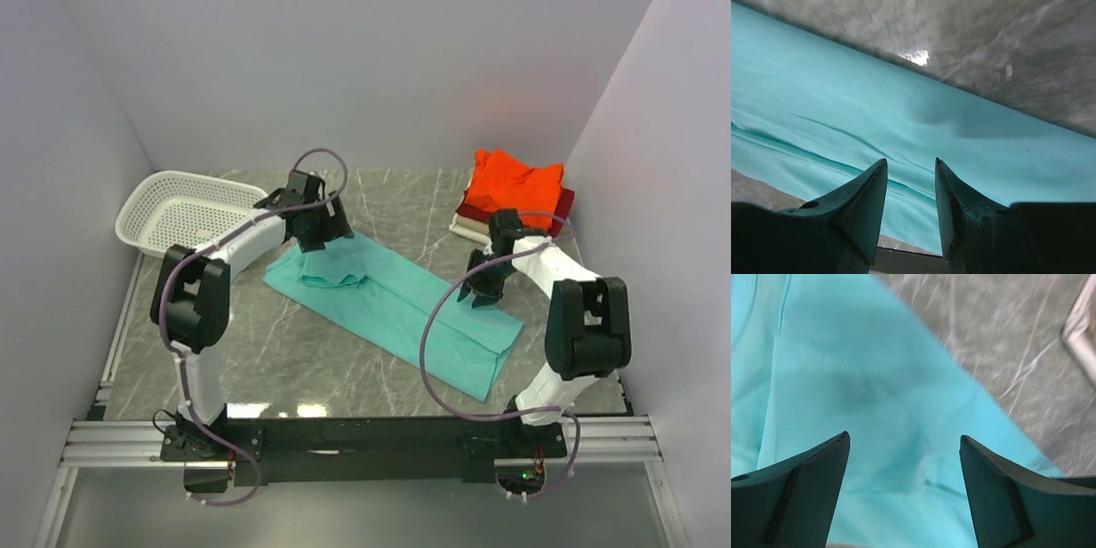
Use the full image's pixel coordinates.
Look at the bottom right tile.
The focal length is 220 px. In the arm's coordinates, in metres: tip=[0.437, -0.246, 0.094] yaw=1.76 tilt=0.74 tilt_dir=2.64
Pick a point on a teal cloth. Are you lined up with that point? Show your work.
Teal cloth: pixel (862, 388)
Spot straight below the gripper: (864, 405)
Offset right in the image: about -0.001 m
Offset up in the image: about 0.017 m
Image right, in the arm's axes = (cos(yaw), sin(yaw)) = (cos(1.76), sin(1.76)) = (-0.188, 0.982)
Image up, in the arm's axes = (-sin(yaw), cos(yaw)) = (-0.982, -0.188)
Move = offset right * image right + offset up * image up = -0.001 * (-0.188, 0.982) + 0.017 * (-0.982, -0.188) = (-0.017, -0.004) m
Goal = tip + move = (0.437, -0.246) + (-0.017, -0.004) = (0.420, -0.250) m
Distance to move = sqrt((-0.017)^2 + (-0.004)^2) = 0.017 m
Lined up (within 0.02 m)? 0.017 < 0.02, so yes
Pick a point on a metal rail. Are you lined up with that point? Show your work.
Metal rail: pixel (1081, 331)
Spot straight below the gripper: (864, 405)
Offset right in the image: about 0.302 m
Offset up in the image: about 0.072 m
Image right, in the arm's axes = (cos(yaw), sin(yaw)) = (cos(1.76), sin(1.76)) = (-0.188, 0.982)
Image up, in the arm's axes = (-sin(yaw), cos(yaw)) = (-0.982, -0.188)
Move = offset right * image right + offset up * image up = 0.302 * (-0.188, 0.982) + 0.072 * (-0.982, -0.188) = (-0.127, 0.283) m
Goal = tip + move = (0.437, -0.246) + (-0.127, 0.283) = (0.310, 0.037) m
Distance to move = sqrt((-0.127)^2 + 0.283^2) = 0.310 m
Lined up (within 0.02 m)? 0.310 >= 0.02, so no
